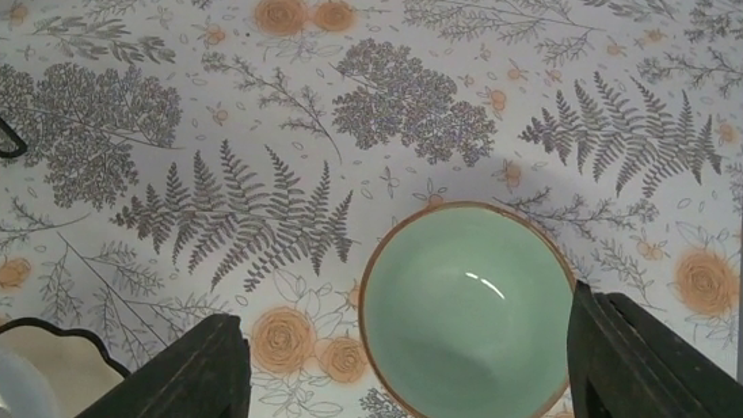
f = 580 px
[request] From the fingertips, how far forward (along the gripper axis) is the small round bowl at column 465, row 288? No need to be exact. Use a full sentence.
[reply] Measured along the approach axis, the fingertips are short of the small round bowl by 0.21 meters.
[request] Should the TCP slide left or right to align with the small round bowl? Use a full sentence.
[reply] In the photo, the small round bowl is found to the right of the gripper.
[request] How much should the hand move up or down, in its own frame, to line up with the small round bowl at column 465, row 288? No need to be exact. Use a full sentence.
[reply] The up/down move of the end effector in its own frame that lines it up with the small round bowl at column 465, row 288 is 0.16 meters down.
